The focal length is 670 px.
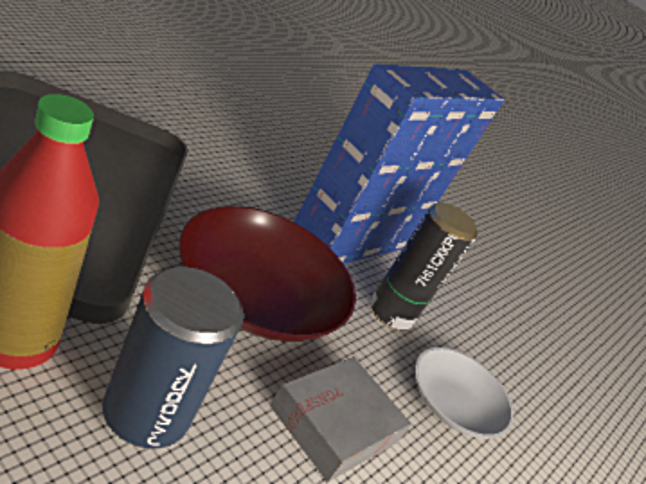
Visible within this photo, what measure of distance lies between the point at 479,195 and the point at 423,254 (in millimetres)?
447

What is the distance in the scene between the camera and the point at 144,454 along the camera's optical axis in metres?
0.462

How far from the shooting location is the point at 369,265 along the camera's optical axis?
2.526ft

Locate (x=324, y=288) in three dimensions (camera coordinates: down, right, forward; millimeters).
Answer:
(47, 2, 668)

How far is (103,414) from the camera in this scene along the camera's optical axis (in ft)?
1.532

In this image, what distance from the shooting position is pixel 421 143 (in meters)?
0.671

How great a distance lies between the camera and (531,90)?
1680 millimetres

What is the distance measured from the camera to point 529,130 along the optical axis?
1425 mm

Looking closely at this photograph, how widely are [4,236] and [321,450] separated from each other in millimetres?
272

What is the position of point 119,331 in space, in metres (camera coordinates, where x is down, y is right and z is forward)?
(0.073, -0.164, 0.538)

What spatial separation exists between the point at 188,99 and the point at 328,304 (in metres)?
0.390

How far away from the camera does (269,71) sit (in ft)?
3.539

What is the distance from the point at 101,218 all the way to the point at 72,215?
23.3cm

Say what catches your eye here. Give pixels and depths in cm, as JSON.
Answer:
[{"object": "can", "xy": [423, 265], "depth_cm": 64.6}, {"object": "bottle", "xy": [35, 240], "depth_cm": 40.3}, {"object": "bowl", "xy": [463, 393], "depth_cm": 65.7}, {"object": "box", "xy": [394, 157], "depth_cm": 65.6}]

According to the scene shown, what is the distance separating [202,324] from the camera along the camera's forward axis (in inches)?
16.08
